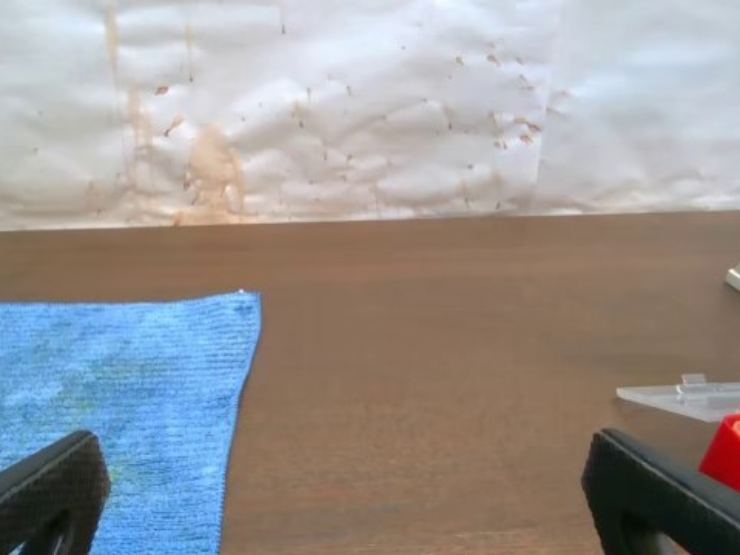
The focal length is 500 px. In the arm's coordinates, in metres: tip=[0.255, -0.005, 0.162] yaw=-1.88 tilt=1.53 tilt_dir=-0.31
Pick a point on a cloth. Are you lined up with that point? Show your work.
Cloth: pixel (10, 375)
Where the gripper would land if it went straight down: below the image
Error right in the image ≈ -0.258 m
Error up in the image ≈ 0.207 m
Image right, in the arm's axes = (cos(yaw), sin(yaw)) = (cos(-1.88), sin(-1.88)) = (-0.304, -0.953)
Image up, in the arm's axes = (-sin(yaw), cos(yaw)) = (0.953, -0.304)
Move = error right · image right + error up · image up = -0.258 · (-0.304, -0.953) + 0.207 · (0.953, -0.304) = (0.276, 0.183) m
Target = tip + move = (0.255, -0.005) + (0.276, 0.183) = (0.531, 0.178) m
Length of the move = √(0.276² + 0.183²) = 0.331 m
Lined up (within 0.02 m)? 0.331 ≥ 0.02, so no
